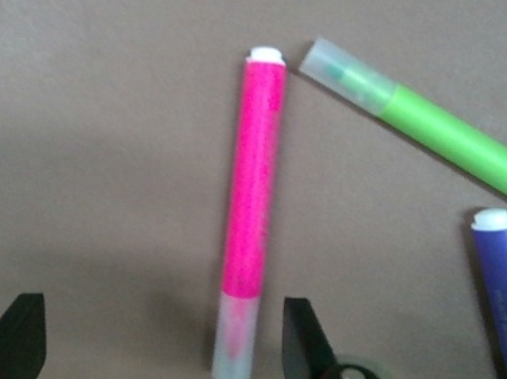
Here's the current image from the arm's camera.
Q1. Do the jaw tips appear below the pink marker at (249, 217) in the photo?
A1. yes

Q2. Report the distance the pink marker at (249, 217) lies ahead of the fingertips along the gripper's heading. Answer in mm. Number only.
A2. 43

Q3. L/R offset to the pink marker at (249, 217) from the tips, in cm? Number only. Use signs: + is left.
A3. -3.1

